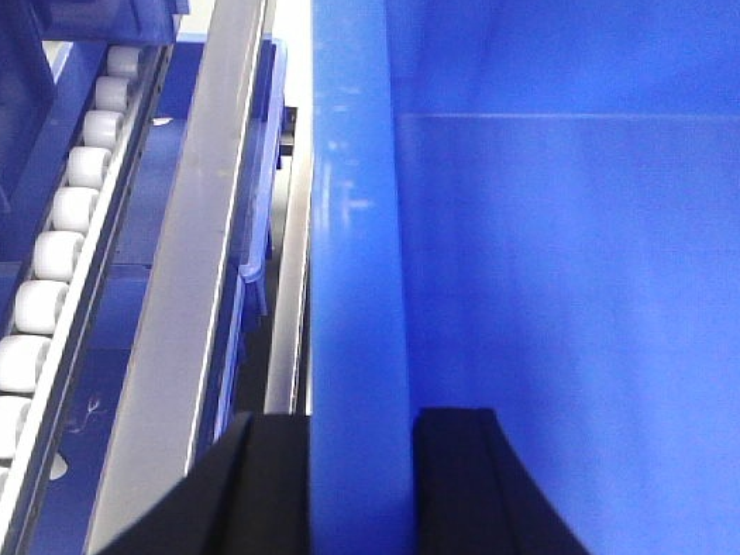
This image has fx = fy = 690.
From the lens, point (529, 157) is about 316 mm away.
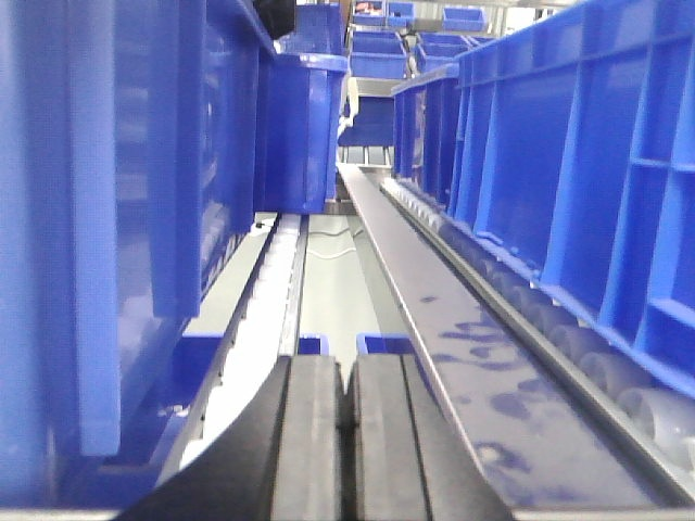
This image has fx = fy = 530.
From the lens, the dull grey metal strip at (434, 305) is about 324 mm away.
